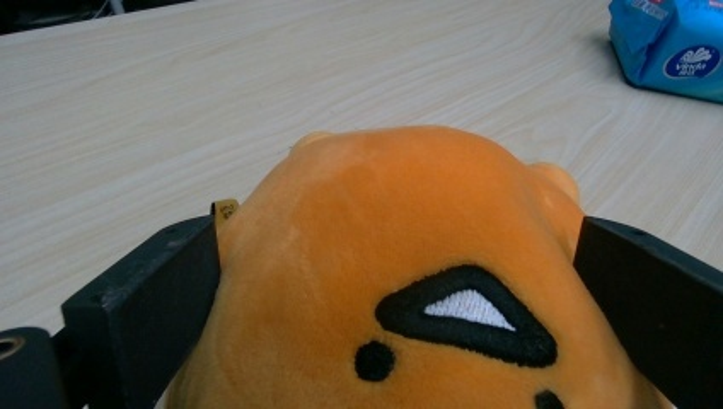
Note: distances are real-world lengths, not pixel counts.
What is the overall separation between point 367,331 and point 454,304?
0.055ft

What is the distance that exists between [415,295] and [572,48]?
0.418m

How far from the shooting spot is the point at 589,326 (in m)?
0.071

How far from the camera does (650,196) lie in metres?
0.238

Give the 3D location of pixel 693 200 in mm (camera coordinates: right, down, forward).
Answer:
(216, -3, 239)

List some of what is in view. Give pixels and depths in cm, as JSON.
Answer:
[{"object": "orange plush toy", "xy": [410, 256], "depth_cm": 7.1}]

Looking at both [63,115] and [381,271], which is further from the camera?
[63,115]

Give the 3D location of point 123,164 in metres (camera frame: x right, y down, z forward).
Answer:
(-0.142, -0.024, 0.219)

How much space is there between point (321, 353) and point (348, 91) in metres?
0.254

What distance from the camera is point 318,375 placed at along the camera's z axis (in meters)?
0.066

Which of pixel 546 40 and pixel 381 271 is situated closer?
pixel 381 271

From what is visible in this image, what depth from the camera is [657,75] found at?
0.317 metres

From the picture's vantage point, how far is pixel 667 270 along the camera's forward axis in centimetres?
6.9

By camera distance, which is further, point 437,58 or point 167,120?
point 437,58

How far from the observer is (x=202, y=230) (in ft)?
0.258

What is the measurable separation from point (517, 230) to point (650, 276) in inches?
1.06

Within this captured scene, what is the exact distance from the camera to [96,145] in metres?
0.228

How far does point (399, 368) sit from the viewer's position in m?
0.064
